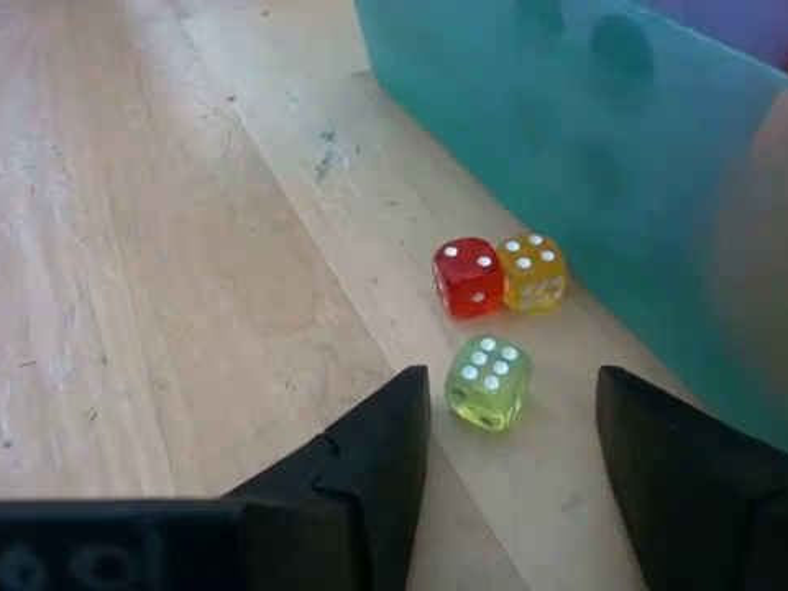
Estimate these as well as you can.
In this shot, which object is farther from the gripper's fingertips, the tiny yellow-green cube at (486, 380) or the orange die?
the orange die

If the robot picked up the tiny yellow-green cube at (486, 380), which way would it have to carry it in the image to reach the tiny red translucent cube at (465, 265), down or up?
up

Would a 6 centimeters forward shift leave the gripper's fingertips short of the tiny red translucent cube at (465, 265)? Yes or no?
no

